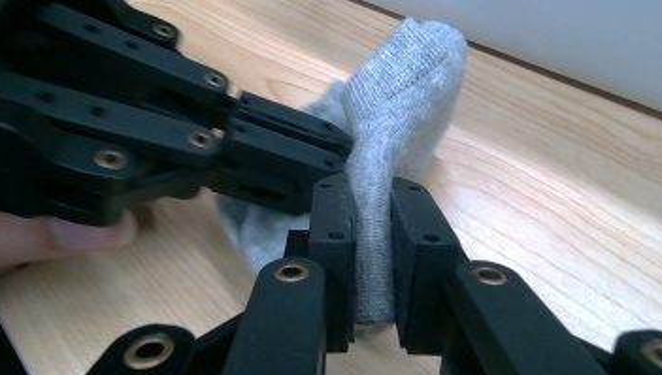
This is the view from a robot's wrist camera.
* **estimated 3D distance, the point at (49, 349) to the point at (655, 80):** 22 cm
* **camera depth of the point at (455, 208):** 14 cm
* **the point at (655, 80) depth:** 14 cm
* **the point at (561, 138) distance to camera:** 15 cm
